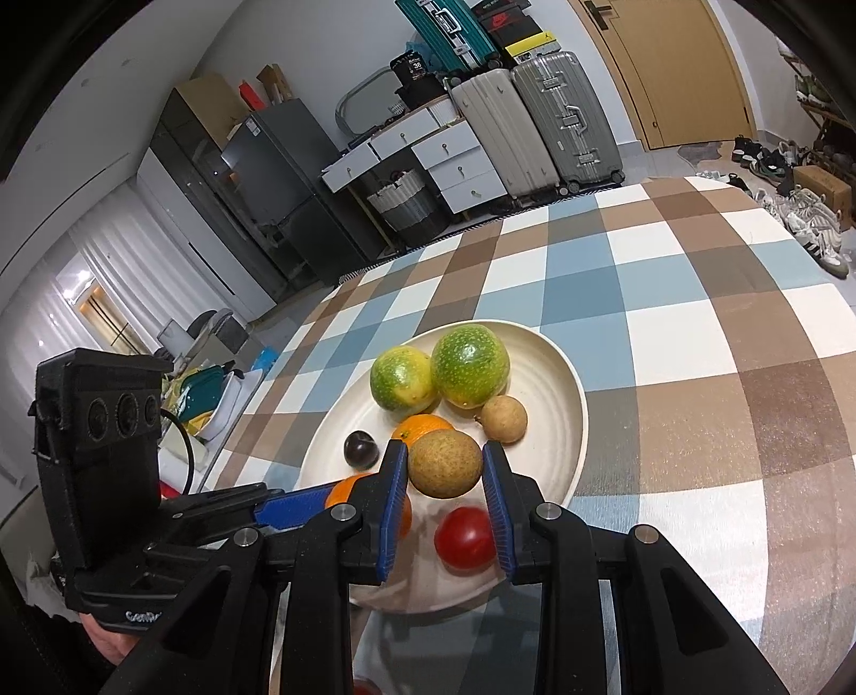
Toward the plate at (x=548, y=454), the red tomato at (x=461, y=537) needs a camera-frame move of 4.8 cm right, 2.8 cm up and 3.6 cm forward.
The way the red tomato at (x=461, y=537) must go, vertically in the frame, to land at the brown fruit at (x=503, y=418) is up.
